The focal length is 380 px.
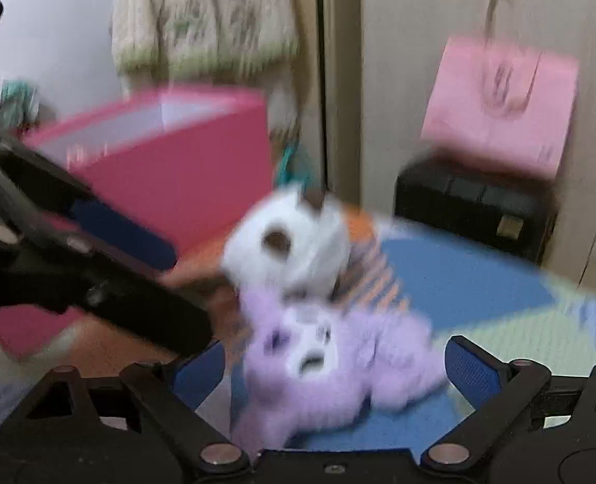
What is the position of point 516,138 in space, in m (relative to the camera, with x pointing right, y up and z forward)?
(0.446, 0.220, 0.688)

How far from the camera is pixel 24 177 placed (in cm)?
13.6

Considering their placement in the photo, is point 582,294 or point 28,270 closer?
point 28,270

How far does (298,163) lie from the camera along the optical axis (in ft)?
4.626

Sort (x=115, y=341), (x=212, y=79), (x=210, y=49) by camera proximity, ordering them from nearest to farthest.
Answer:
(x=115, y=341), (x=210, y=49), (x=212, y=79)

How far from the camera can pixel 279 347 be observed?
0.591ft

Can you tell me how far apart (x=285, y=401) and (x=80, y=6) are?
5.479 feet

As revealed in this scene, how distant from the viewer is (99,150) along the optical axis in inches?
16.45

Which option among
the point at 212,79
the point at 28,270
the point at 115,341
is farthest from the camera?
the point at 212,79

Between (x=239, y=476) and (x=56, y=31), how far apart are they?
1680mm

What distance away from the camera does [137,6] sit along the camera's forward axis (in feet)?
2.626

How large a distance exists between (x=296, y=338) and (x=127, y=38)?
979 millimetres

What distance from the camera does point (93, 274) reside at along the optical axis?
0.299 ft

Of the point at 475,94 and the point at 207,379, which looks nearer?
the point at 207,379

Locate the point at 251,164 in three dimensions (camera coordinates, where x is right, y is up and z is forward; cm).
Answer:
(-4.3, 7.1, 34.9)

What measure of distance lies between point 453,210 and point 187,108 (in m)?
0.583

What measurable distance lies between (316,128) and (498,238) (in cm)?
79.3

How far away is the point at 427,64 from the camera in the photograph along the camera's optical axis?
0.865 m

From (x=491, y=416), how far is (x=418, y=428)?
12.7 centimetres

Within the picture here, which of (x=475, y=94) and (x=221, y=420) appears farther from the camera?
(x=475, y=94)

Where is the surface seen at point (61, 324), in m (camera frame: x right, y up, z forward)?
(-0.179, -0.059, 0.245)

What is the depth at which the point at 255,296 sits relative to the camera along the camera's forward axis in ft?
0.736

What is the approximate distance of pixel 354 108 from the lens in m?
1.272
